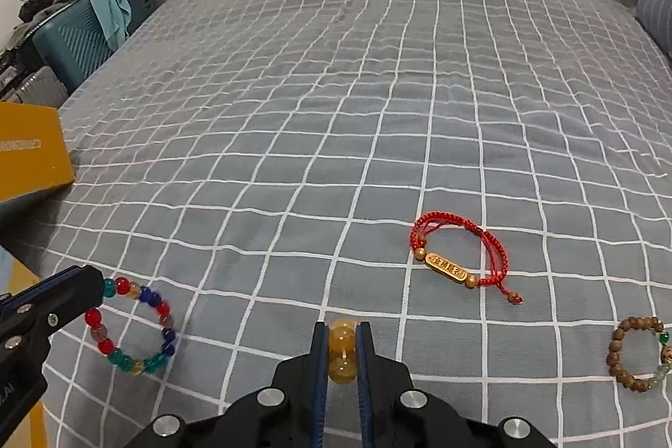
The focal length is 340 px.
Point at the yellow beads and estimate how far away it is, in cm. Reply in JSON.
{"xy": [341, 353], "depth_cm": 11.5}
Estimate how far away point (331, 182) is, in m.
0.276
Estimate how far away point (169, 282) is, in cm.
23.4
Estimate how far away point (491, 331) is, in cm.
18.4
